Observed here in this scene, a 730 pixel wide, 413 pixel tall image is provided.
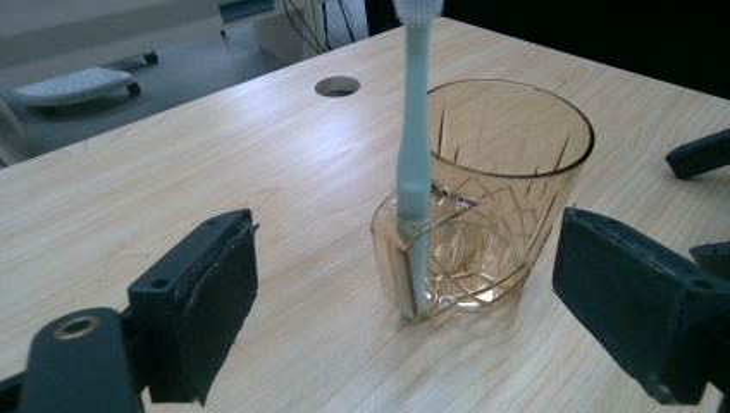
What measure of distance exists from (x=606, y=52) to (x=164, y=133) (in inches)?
47.37

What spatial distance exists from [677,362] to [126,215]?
0.313 metres

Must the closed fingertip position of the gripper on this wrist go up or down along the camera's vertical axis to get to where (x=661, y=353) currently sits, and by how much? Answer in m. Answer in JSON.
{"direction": "down", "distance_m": 0.019}

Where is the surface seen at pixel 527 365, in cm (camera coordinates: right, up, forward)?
(8.0, -7.9, 18.4)

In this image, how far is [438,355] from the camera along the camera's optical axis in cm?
19.0

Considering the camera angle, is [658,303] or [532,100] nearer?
[658,303]

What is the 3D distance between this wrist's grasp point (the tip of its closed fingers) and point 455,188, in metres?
0.042

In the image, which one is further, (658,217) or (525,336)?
(658,217)

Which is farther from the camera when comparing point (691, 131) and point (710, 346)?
point (691, 131)

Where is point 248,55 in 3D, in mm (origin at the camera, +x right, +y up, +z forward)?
(-635, 823, 2029)

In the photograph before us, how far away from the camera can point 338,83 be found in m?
0.416

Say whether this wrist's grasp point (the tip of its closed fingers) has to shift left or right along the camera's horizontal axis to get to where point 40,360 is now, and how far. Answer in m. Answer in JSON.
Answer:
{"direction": "left", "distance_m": 0.057}

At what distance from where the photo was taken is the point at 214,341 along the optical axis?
7.6 cm

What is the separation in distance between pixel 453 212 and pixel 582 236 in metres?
0.064

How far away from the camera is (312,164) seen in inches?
12.21

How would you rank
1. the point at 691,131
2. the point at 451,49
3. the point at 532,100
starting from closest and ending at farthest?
the point at 532,100 → the point at 691,131 → the point at 451,49

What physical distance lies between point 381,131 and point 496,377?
22.6cm

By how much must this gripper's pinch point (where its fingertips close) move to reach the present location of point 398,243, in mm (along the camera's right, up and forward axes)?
(3, -6, 27)

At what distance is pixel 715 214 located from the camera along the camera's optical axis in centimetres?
25.0

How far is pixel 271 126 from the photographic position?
355 millimetres

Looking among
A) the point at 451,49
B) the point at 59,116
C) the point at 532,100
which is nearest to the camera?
the point at 532,100

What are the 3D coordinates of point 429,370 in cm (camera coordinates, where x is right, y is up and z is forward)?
(3.2, -8.1, 18.4)

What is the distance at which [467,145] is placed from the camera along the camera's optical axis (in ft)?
0.706

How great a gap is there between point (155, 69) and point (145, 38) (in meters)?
0.794

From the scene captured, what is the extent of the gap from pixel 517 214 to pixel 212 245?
11.4 centimetres

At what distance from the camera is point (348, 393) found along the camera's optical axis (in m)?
0.178

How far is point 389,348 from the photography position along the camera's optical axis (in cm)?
19.4
